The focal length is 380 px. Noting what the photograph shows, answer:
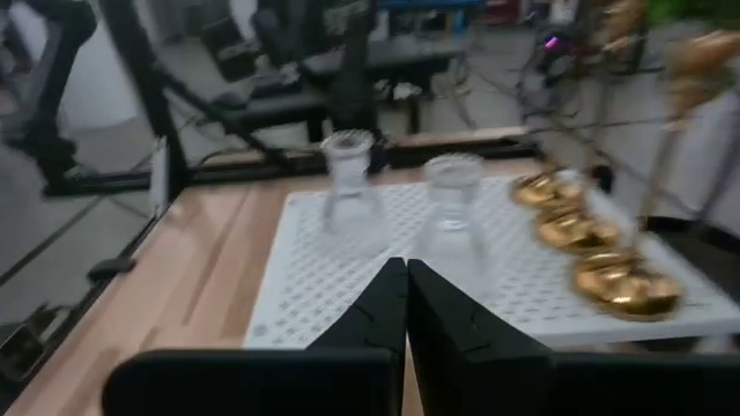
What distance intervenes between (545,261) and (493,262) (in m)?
0.040

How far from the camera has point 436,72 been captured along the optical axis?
42.90 inches

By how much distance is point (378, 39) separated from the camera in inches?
49.54

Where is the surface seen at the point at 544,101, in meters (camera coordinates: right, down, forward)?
(1.632, -1.012, 3.504)

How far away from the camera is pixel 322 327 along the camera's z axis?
248 millimetres

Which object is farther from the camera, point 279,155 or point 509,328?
point 279,155

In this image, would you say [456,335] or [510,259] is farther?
[510,259]

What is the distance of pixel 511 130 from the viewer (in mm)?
869

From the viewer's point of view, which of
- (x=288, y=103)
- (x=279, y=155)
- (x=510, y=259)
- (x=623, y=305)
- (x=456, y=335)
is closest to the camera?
(x=456, y=335)

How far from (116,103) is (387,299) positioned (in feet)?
14.512

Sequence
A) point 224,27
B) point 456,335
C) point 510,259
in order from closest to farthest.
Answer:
point 456,335 < point 510,259 < point 224,27

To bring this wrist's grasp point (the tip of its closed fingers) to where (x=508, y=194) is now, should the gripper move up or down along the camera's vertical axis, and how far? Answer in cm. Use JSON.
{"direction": "up", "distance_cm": 3.3}

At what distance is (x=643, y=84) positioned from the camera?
393.1cm

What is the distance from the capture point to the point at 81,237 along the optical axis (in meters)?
0.623

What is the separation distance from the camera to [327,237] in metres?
0.336

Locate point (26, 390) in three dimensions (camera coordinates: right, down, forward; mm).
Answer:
(-352, 185, 381)

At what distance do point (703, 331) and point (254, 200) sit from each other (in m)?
0.628

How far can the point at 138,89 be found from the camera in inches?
25.88

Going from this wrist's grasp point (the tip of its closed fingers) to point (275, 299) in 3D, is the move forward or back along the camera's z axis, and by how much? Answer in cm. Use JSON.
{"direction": "forward", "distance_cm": 16.4}

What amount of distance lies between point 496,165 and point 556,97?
3300mm

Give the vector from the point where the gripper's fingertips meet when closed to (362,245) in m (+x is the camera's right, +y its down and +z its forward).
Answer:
(-0.017, 0.013, 0.213)

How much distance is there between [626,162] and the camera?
2.556 metres

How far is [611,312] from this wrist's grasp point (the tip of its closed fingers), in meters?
0.200

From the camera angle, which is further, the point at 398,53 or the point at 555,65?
the point at 555,65

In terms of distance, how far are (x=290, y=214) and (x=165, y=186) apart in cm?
44.9

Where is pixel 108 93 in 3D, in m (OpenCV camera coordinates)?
(-2.497, -1.104, 3.539)

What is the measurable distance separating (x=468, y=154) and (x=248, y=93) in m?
0.656
